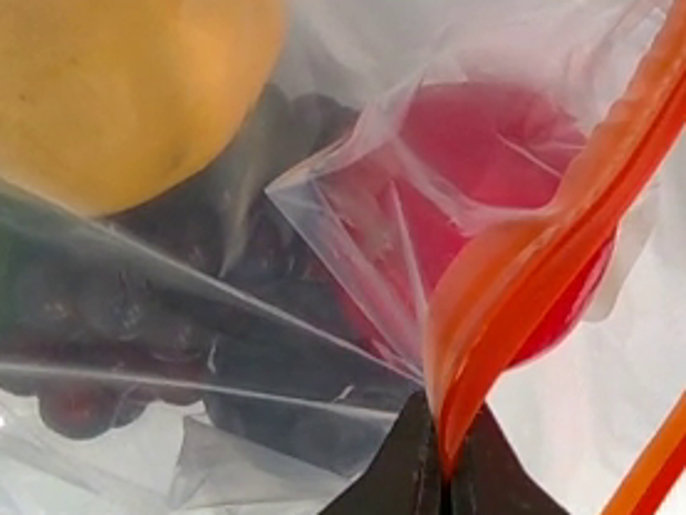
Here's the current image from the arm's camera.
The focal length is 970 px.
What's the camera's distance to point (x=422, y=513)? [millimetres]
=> About 95 mm from the camera.
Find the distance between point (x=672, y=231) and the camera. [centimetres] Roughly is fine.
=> About 39 cm from the camera.
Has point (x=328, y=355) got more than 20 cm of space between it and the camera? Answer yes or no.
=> yes
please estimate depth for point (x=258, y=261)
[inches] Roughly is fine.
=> 12 in or so.
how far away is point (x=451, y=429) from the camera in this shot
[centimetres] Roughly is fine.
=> Somewhere near 12 cm.
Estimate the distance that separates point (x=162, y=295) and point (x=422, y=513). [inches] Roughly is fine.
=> 9 in
